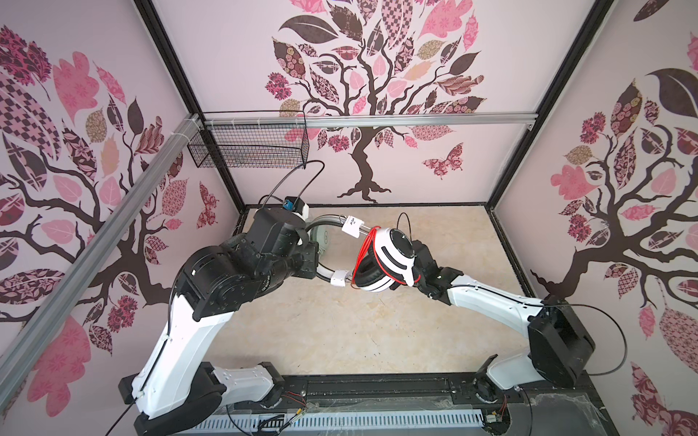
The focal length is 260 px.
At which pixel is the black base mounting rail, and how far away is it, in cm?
(330, 393), 76.9 cm
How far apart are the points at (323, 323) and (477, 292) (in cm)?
53.7
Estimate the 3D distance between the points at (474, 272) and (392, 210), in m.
0.437
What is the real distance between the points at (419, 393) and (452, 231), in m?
0.646
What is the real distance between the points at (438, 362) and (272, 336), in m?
0.532
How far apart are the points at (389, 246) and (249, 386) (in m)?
0.429
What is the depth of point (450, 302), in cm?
61.6
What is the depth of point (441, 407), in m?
0.734
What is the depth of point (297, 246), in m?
0.482
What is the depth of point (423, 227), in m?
1.163
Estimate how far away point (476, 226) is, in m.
1.164
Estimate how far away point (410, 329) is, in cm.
87.4
